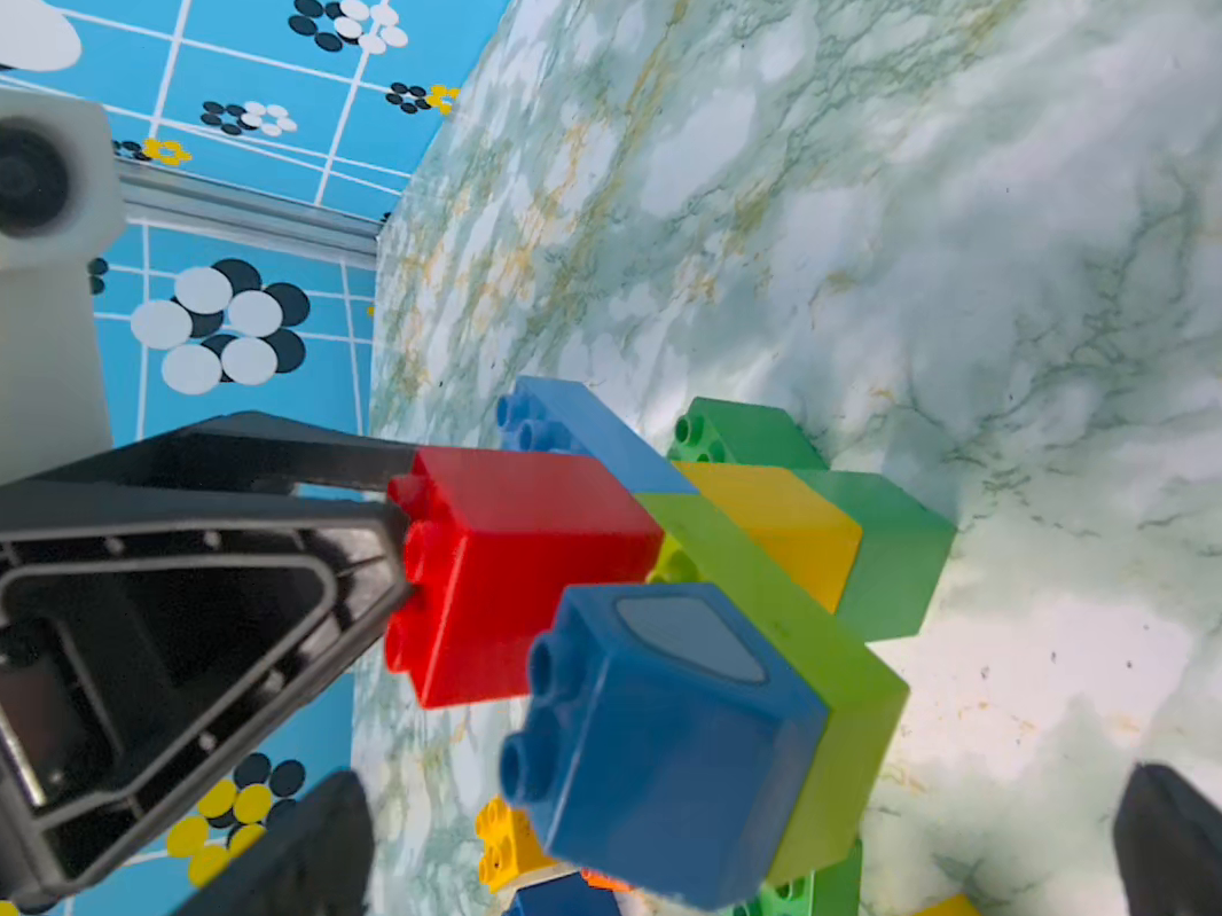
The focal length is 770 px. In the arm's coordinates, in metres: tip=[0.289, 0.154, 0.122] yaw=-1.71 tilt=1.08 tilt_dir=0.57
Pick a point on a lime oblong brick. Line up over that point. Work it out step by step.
Lime oblong brick: pixel (860, 688)
Going straight down, the gripper lands at: (1144, 728)
Offset right in the picture: about -0.003 m
Offset up in the picture: about 0.012 m
Picture right, in the arm's axes = (cos(yaw), sin(yaw)) = (cos(-1.71), sin(-1.71)) = (-0.139, -0.990)
Picture up, in the arm's axes = (-sin(yaw), cos(yaw)) = (0.990, -0.139)
Move = offset right * picture right + offset up * picture up = -0.003 * (-0.139, -0.990) + 0.012 * (0.990, -0.139) = (0.012, 0.001) m
New position = tip + move = (0.289, 0.154) + (0.012, 0.001) = (0.301, 0.155) m
Distance to move = sqrt(0.012^2 + 0.001^2) = 0.012 m
Lined up already (within 0.02 m)? 0.012 < 0.02, so yes
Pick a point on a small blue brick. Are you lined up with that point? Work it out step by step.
Small blue brick: pixel (653, 765)
Going straight down, the gripper lands at: (1144, 728)
Offset right in the picture: about -0.015 m
Offset up in the picture: about 0.003 m
Picture right, in the arm's axes = (cos(yaw), sin(yaw)) = (cos(-1.71), sin(-1.71)) = (-0.139, -0.990)
Picture up, in the arm's axes = (-sin(yaw), cos(yaw)) = (0.990, -0.139)
Move = offset right * picture right + offset up * picture up = -0.015 * (-0.139, -0.990) + 0.003 * (0.990, -0.139) = (0.005, 0.014) m
New position = tip + move = (0.289, 0.154) + (0.005, 0.014) = (0.294, 0.168) m
Distance to move = sqrt(0.005^2 + 0.014^2) = 0.015 m
Lined up (within 0.02 m)? 0.015 < 0.02, so yes
